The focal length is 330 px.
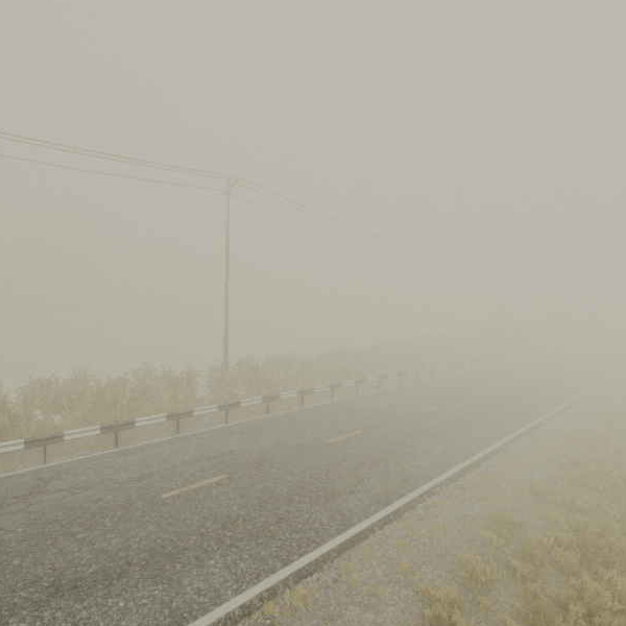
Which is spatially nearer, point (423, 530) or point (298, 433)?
point (423, 530)

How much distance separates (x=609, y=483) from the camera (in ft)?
35.0

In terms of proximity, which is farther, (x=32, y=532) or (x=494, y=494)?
(x=494, y=494)

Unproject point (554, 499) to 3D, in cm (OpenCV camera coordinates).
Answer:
(694, 538, 946)

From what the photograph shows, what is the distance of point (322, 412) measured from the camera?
15.3m

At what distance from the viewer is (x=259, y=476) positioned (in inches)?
380

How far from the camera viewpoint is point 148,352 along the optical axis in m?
30.8

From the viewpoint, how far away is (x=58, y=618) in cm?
528

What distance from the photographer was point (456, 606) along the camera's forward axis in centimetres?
599

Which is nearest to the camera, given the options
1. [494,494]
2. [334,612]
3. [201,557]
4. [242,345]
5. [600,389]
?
[334,612]

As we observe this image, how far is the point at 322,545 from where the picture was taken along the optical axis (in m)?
7.29

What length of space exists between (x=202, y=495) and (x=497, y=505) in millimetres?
8175

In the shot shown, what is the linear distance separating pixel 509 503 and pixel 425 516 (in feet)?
9.28

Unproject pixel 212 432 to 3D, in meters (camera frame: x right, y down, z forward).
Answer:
(-3.85, 4.60, 12.63)

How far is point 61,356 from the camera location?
27.2 meters

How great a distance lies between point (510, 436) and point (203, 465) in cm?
1237

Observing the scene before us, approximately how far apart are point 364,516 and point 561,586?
4.03m

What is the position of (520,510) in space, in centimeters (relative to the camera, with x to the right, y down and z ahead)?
(580, 557, 922)

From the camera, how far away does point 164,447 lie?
36.8 feet

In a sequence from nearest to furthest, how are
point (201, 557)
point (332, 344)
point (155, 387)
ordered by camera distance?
point (201, 557) → point (155, 387) → point (332, 344)

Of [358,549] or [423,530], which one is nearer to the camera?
[358,549]
